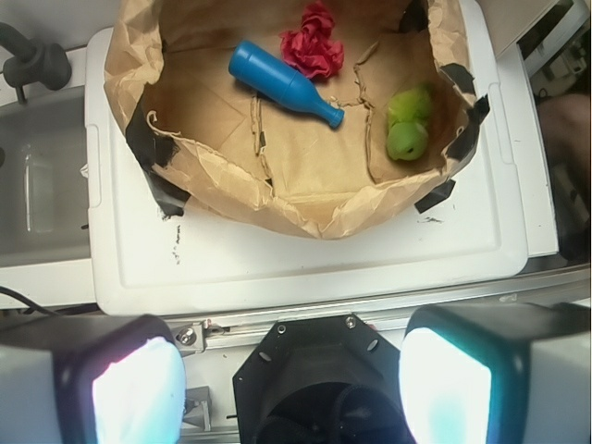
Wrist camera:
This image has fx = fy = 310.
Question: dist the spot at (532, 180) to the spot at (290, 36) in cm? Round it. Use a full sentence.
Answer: Between the spot at (532, 180) and the spot at (290, 36), the distance is 27 centimeters.

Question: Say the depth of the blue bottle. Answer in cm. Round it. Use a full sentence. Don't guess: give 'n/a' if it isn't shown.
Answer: Seen from the camera, the blue bottle lies at a depth of 27 centimeters.

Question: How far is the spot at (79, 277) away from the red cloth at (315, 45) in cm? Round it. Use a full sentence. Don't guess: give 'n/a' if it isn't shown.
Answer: The distance from the spot at (79, 277) to the red cloth at (315, 45) is 32 centimeters.

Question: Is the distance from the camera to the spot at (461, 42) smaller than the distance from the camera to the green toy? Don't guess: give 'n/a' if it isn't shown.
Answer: Yes.

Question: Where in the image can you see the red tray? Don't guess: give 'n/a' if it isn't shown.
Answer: n/a

